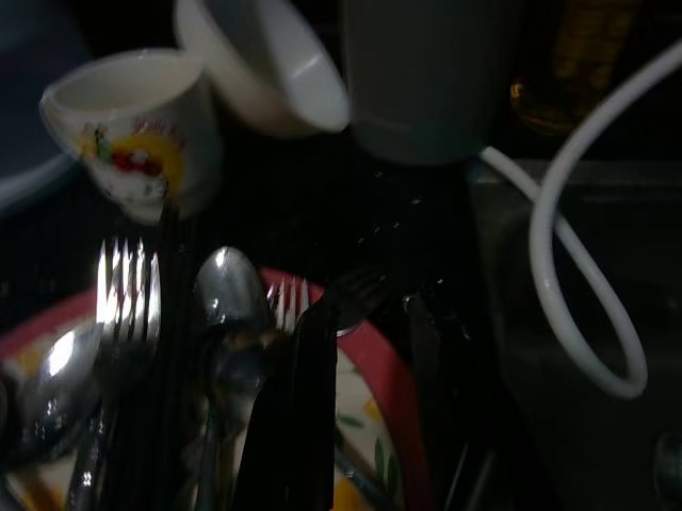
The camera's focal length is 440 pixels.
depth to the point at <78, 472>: 15 centimeters
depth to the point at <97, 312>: 21 centimeters
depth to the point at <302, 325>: 9 centimeters
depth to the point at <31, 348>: 20 centimeters
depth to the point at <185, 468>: 16 centimeters
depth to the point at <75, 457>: 17 centimeters
